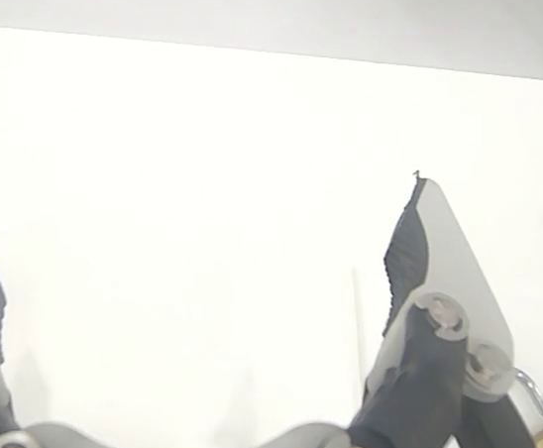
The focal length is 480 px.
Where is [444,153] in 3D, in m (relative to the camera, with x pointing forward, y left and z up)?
(0.418, -0.144, 0.060)

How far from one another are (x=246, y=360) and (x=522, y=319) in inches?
8.17

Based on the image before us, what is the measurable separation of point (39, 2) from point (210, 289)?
132.2cm

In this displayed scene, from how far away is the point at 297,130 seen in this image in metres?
0.38

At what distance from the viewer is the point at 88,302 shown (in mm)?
263

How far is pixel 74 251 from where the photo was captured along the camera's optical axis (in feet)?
0.89

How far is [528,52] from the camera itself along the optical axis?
1871mm

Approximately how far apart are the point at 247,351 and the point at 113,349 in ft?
0.25

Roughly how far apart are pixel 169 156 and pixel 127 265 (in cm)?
8.5

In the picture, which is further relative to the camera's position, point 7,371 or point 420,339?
point 7,371

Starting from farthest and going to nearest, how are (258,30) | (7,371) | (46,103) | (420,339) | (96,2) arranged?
(258,30), (96,2), (46,103), (7,371), (420,339)

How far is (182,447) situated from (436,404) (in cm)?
20.6

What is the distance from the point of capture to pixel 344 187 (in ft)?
1.20

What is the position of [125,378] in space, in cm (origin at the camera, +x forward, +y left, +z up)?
(25.5, 7.8, -8.2)

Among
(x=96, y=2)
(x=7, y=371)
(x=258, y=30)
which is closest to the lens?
(x=7, y=371)

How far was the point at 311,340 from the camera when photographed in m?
0.30

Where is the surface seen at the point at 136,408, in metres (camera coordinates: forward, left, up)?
(0.251, 0.070, -0.096)

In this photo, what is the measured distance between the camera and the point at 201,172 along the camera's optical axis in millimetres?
327

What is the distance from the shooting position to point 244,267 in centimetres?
30.8

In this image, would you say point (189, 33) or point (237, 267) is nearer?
point (237, 267)

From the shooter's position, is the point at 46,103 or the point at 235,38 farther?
the point at 235,38

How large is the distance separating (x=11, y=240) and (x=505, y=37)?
2062 mm

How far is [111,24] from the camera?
1.28 m
